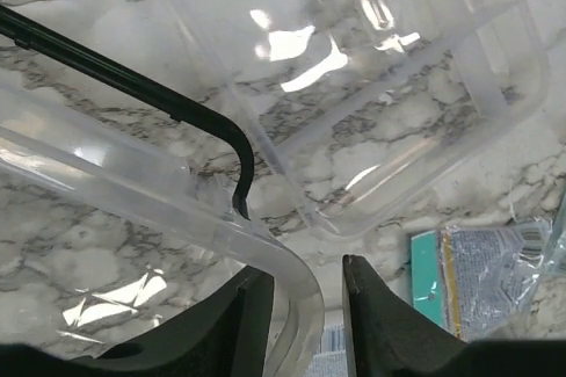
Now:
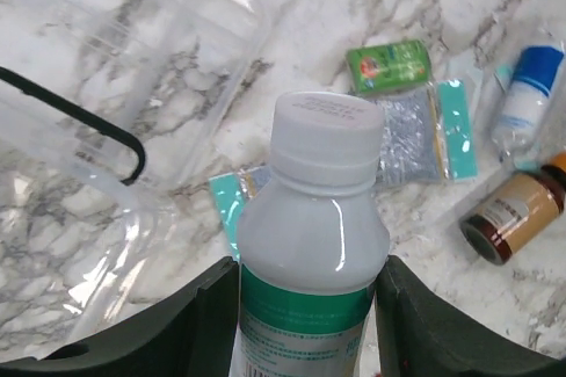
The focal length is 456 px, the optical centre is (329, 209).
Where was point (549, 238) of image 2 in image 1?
out of view
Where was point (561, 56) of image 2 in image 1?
out of view
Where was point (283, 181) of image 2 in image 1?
moved
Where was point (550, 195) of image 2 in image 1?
out of view
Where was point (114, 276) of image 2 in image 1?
hidden
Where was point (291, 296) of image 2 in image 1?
moved
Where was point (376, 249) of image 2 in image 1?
moved
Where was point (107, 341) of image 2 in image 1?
on the gripper
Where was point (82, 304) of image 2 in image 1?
hidden
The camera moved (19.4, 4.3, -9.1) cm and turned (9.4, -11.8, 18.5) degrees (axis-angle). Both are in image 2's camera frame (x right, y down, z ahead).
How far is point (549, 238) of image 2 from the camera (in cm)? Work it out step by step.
Match in image 1: out of view, so can't triangulate
Estimated depth: about 37.9 cm
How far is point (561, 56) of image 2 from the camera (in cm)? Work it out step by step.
Match in image 1: out of view, so can't triangulate
Estimated depth: about 34.2 cm
